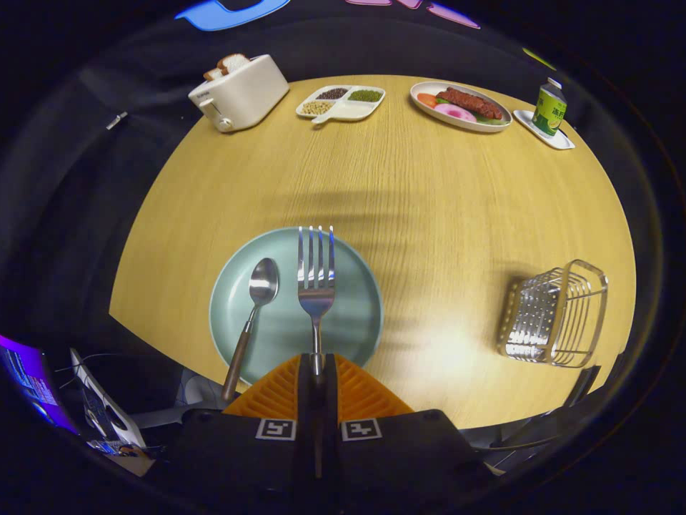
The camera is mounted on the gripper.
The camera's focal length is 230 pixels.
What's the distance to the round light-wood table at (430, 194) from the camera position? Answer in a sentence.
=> From the look of it, the round light-wood table at (430, 194) is 0.282 meters from the camera.
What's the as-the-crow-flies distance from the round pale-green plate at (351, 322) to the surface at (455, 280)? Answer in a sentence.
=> The Euclidean distance from the round pale-green plate at (351, 322) to the surface at (455, 280) measures 0.128 meters.
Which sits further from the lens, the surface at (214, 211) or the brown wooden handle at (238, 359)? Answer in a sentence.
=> Between the surface at (214, 211) and the brown wooden handle at (238, 359), the one that lies farther from the camera is the surface at (214, 211).
